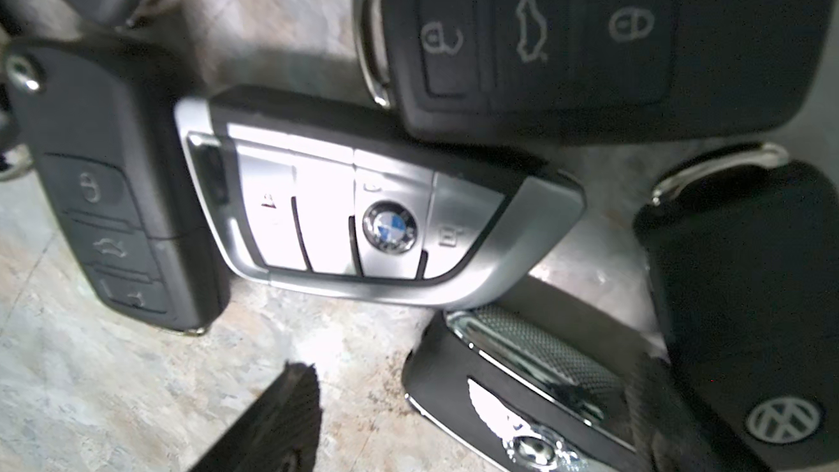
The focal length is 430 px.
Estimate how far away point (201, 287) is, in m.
0.098
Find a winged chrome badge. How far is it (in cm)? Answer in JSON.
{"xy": [534, 447], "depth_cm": 9.9}
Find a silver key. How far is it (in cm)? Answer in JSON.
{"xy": [374, 219], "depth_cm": 8.4}
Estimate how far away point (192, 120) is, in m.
0.082
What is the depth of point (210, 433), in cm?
13.5
